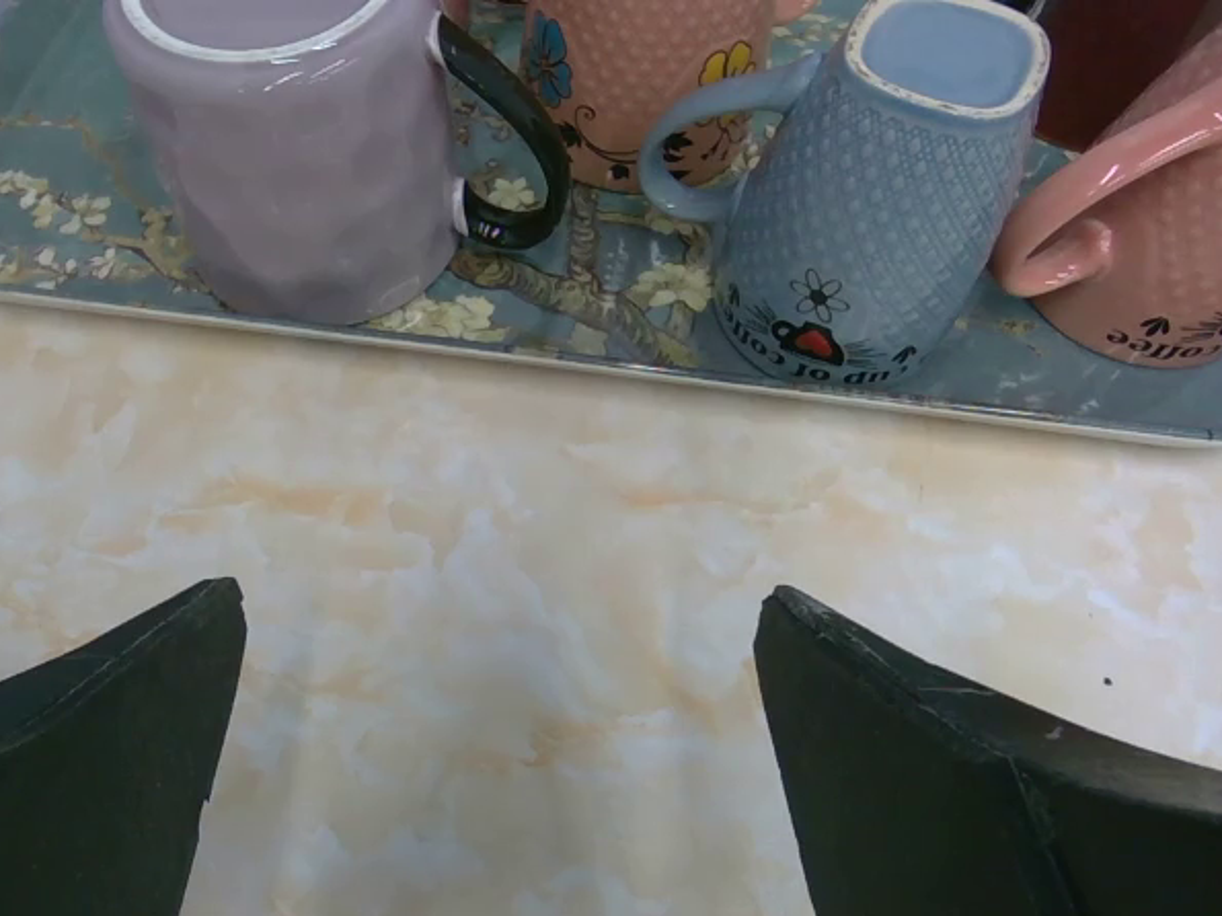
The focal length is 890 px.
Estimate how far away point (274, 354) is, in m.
0.272
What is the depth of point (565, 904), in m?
0.194
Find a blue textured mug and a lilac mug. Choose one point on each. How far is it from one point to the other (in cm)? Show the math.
Blue textured mug: at (869, 196), depth ≈ 20.6 cm
Lilac mug: at (294, 165), depth ≈ 21.9 cm
Gap across the image ≈ 13.8 cm
Depth gap = 21.9 - 20.6 = 1.3 cm
Distance = √(gap across the image² + depth gap²) = √(13.8² + 1.3²) = 13.9 cm
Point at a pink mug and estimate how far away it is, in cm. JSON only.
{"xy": [1188, 226], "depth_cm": 22.6}
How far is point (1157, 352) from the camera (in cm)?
25.5
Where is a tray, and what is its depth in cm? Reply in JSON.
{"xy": [571, 313], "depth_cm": 27.2}
